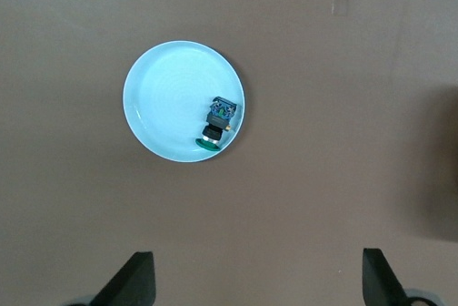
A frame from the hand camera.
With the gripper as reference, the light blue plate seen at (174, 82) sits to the left.
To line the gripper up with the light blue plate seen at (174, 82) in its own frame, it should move 15.8 centimetres left and 9.0 centimetres up.
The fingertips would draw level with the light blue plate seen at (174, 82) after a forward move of 38.5 centimetres.
